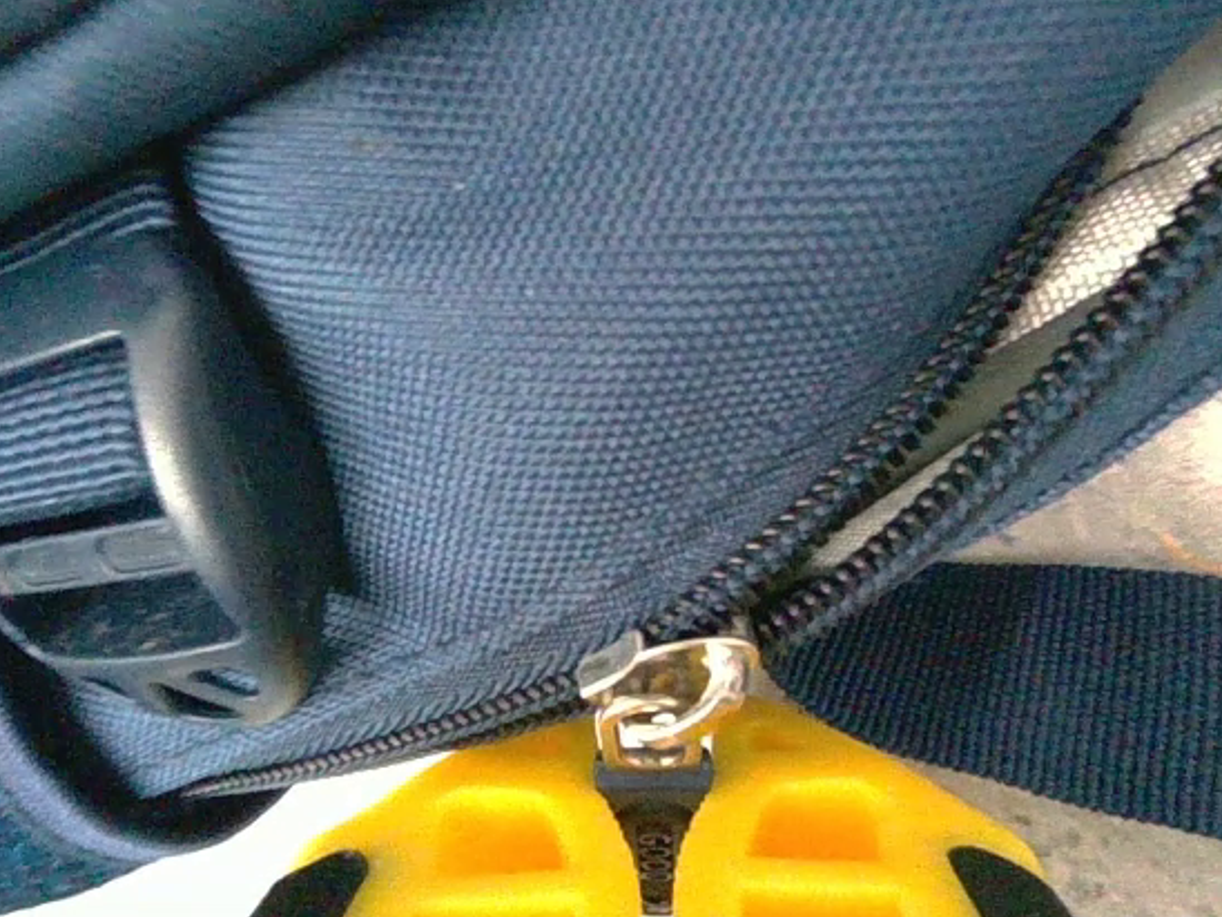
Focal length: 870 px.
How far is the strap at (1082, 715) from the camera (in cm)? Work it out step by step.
Physical size ≈ 2.5 cm
Edge pixels: (1059, 797), (1125, 572)
Size in the image = √((1125 - 1059)² + (797 - 572)²) = 234 px
Depth = focal length × physical size / size in the image = 870 × 2.5 / 234 = 9.3 cm
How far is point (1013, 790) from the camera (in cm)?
9.7
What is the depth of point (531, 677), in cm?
7.1
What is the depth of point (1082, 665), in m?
0.094
